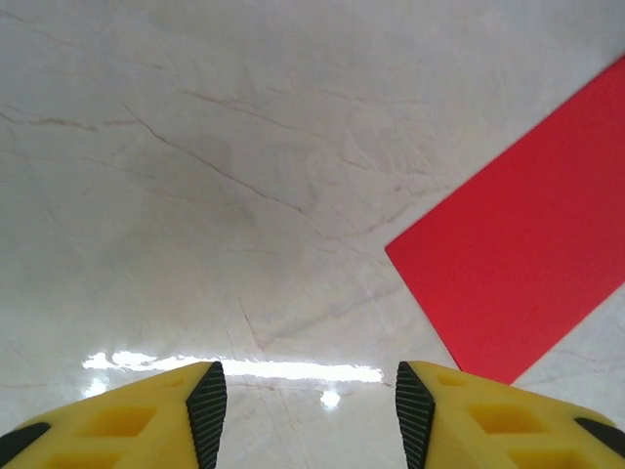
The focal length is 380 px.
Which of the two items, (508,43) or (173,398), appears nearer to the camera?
(173,398)

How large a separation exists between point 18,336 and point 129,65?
0.089m

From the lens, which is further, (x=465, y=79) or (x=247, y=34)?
(x=465, y=79)

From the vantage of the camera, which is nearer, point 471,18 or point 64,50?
point 64,50

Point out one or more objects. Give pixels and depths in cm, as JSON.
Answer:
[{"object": "paper", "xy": [528, 255], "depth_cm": 17.1}]

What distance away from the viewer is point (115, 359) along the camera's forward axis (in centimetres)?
12.5

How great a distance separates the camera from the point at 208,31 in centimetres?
11.8

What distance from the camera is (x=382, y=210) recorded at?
146 mm

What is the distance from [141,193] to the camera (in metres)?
0.120

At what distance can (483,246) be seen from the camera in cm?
16.3

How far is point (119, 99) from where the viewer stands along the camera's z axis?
11.4 centimetres

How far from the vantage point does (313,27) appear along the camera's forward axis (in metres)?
0.127

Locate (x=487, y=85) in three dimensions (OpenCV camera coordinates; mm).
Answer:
(72, -59, 150)

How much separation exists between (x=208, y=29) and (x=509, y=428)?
12.9 centimetres

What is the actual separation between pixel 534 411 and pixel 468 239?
0.339ft

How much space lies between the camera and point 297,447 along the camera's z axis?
0.498ft

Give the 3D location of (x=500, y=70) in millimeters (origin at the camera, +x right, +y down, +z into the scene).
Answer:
(77, -66, 151)

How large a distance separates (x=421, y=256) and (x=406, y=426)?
0.080m
